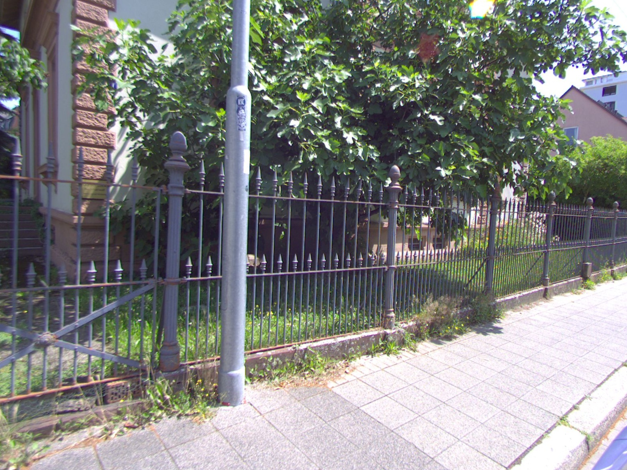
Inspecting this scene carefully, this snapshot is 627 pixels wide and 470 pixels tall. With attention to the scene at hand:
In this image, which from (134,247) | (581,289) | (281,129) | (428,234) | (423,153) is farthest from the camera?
(428,234)

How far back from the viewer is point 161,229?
20.4ft

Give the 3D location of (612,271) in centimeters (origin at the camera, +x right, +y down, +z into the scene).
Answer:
(684, 79, 884)

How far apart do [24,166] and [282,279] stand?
3840mm

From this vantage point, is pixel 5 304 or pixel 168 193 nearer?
pixel 5 304

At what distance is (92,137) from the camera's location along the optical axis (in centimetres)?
556

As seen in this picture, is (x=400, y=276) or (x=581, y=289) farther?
(x=581, y=289)

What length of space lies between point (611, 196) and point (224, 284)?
15810 millimetres

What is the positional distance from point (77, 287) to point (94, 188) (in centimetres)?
149

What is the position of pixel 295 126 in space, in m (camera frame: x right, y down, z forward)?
(-0.17, -1.02, 3.85)

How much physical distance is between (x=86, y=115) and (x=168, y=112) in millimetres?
2497

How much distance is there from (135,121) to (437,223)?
210 inches

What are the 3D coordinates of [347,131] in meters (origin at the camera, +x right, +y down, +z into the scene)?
(0.36, -1.05, 4.14)

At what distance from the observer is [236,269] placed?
6582 millimetres

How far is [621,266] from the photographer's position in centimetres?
921

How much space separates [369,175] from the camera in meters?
4.44

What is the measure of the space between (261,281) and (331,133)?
2238mm

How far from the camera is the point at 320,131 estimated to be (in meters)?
3.93

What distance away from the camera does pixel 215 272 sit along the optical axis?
6637 mm

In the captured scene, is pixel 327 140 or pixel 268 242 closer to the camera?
pixel 327 140

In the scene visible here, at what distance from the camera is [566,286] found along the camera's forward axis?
6821mm

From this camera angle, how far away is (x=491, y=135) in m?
4.89

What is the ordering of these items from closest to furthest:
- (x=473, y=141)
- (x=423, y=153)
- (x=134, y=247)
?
(x=134, y=247)
(x=423, y=153)
(x=473, y=141)
